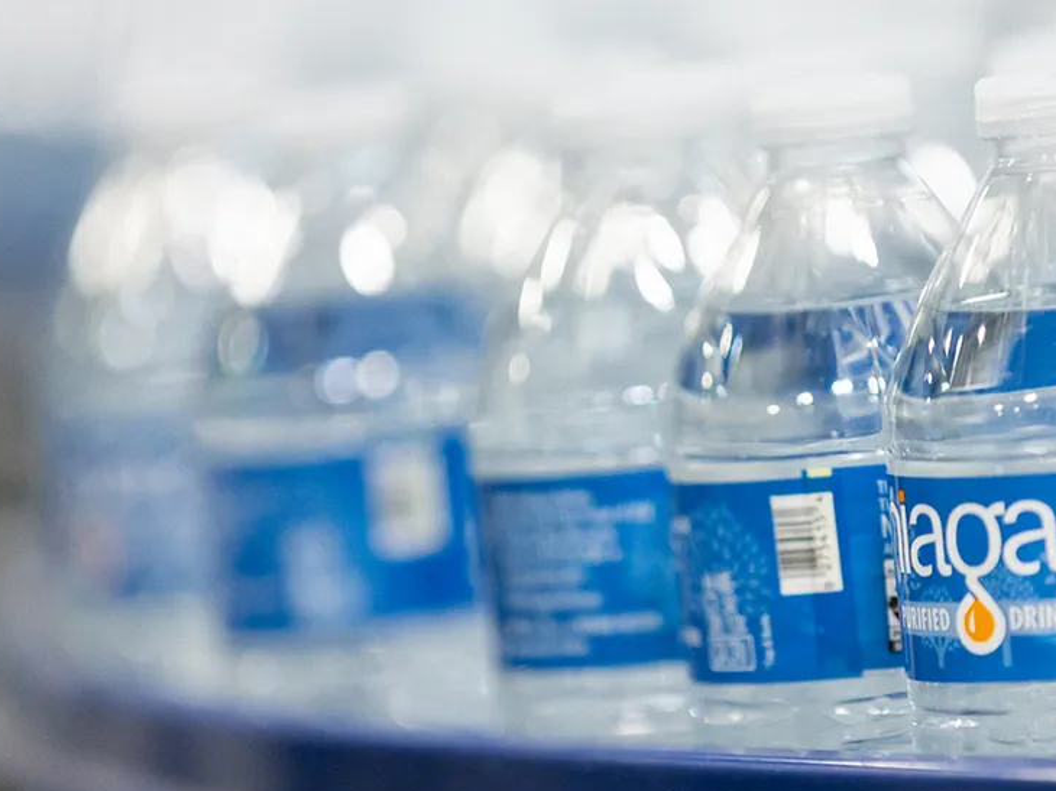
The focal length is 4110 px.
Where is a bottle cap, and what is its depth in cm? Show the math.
Pixel: (651, 104)
Edge pixels: (553, 120), (738, 88)
Size in the image = √((738 − 553)² + (120 − 88)²) = 188 px
Physical size ≈ 3.8 cm
Distance from the camera = focal length × physical size ÷ size in the image = 4110 × 3.8 ÷ 188 = 83.1 cm
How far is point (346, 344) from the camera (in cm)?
105.3
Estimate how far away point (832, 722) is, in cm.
71.1
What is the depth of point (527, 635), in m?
0.776
